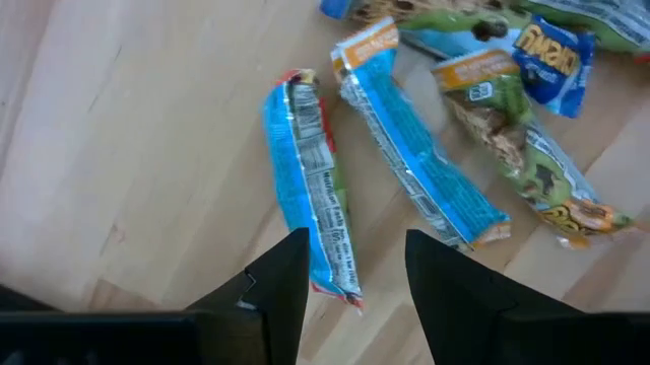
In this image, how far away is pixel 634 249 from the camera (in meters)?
0.197

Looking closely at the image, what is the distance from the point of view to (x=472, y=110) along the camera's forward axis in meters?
0.156

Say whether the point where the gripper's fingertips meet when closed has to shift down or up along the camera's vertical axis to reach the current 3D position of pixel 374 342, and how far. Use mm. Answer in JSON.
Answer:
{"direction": "down", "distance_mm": 83}

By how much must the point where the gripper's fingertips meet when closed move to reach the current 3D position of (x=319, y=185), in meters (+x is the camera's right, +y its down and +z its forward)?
(-0.014, -0.019, 0.053)

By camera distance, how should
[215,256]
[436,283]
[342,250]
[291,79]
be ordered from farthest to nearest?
[215,256]
[342,250]
[291,79]
[436,283]

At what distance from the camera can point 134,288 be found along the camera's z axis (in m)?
0.201

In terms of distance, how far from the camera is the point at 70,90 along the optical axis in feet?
0.556

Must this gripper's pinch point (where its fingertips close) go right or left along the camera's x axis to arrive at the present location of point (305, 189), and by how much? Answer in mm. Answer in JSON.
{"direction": "left", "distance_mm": 21}

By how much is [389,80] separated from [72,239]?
200 millimetres

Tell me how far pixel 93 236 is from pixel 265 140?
0.388 ft

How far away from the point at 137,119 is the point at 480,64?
173 millimetres

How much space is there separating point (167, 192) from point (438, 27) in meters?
0.162

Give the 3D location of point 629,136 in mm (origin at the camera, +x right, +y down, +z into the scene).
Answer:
(165, -27, 178)

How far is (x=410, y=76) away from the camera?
6.66 inches

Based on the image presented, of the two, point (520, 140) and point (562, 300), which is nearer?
point (520, 140)

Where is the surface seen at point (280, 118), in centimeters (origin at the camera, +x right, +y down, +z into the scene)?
(-2.2, -3.1, 15.2)

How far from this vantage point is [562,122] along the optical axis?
0.174 meters

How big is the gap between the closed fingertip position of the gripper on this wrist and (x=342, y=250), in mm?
62

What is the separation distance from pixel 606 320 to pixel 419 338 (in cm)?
19.6

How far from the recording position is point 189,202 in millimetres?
187

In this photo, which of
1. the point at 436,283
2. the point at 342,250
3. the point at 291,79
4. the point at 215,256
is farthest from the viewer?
the point at 215,256

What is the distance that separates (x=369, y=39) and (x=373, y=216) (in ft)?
0.309

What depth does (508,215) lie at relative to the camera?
0.561 ft

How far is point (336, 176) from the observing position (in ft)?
0.543

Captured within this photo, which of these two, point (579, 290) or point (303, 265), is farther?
point (579, 290)

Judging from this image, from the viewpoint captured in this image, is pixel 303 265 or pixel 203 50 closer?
pixel 303 265

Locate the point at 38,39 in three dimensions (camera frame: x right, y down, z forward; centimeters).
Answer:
(-14.5, -7.3, 16.3)
